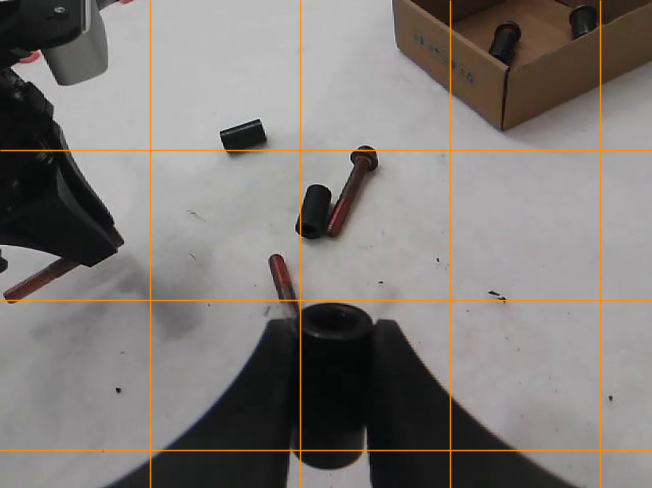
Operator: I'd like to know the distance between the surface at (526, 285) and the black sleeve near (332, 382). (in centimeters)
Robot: 20.1
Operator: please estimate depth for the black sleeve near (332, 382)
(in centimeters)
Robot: 10.3
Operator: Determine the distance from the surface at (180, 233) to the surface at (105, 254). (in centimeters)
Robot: 6.4
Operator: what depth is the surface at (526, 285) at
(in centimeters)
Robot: 27.3
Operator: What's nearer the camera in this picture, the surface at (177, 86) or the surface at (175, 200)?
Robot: surface at (175, 200)
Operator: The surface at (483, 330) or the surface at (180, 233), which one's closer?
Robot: surface at (483, 330)
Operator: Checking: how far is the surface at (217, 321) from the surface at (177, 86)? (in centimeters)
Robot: 27.6
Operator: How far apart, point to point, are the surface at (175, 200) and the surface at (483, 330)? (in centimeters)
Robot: 23.4
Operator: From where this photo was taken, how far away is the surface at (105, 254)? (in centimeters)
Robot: 28.7
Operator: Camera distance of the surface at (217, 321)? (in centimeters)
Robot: 29.2
